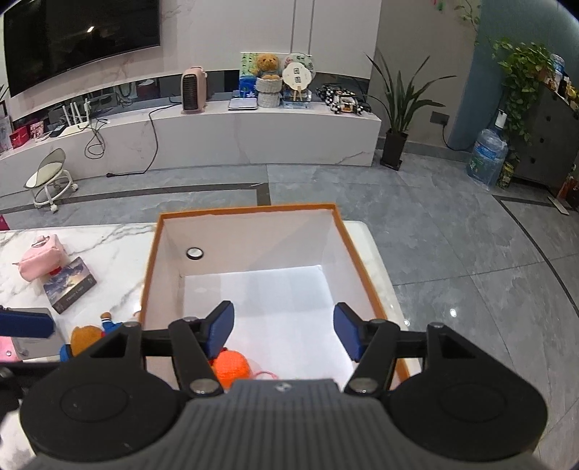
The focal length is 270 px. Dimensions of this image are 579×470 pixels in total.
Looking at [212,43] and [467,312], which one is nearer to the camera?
[467,312]

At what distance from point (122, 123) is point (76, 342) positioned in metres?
1.354

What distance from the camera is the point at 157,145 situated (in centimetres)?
127.5

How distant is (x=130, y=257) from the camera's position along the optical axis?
395mm

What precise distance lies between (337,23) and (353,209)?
3.515 ft

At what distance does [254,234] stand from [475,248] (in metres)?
1.205

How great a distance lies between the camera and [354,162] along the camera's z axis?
4.925ft

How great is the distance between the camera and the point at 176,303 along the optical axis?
0.326 m

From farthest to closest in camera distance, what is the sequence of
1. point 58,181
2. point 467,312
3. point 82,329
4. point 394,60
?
1. point 394,60
2. point 58,181
3. point 467,312
4. point 82,329

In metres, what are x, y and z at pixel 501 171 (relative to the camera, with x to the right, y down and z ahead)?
(1.658, -0.555, 1.534)

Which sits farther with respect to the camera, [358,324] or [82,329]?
[82,329]

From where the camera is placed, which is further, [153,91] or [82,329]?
[153,91]

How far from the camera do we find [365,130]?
4.463 ft

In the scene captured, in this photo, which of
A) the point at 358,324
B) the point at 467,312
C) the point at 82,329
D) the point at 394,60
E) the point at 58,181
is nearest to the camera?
the point at 358,324

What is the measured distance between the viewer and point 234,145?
4.423ft

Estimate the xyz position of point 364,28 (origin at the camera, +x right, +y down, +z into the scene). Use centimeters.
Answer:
(45.4, -123.2, 113.6)

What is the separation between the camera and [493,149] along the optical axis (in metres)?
1.377

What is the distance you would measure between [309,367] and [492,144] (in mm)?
1954

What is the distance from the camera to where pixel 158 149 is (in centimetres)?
129.0

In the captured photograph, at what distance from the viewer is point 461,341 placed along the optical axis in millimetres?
72

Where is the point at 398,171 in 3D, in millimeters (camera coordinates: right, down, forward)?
(696, -440, 1526)

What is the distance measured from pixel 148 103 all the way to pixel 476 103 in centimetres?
231.5

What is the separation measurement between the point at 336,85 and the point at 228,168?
0.816 meters
